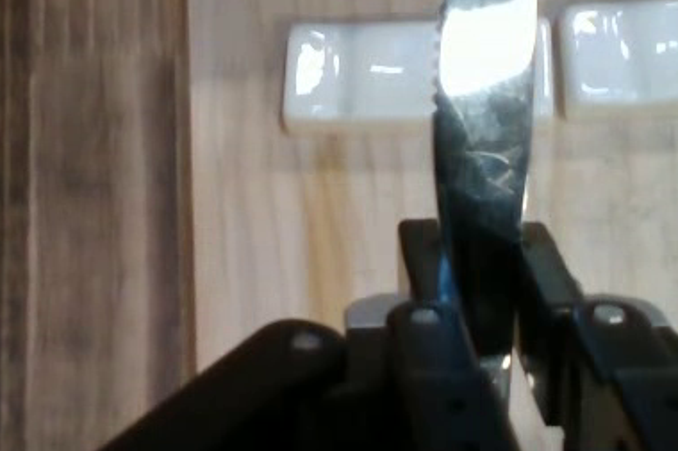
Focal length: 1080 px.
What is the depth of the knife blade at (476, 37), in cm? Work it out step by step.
True size ≈ 1.4 cm
Endpoints: (440, 36), (534, 40)
Size in pixels = √((534 - 440)² + (40 - 36)²) = 94 px
Depth = focal length × true size / size in pixels = 1080 × 1.4 / 94 = 16.1 cm
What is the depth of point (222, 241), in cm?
44.0
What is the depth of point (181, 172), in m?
0.335
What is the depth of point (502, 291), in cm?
17.0
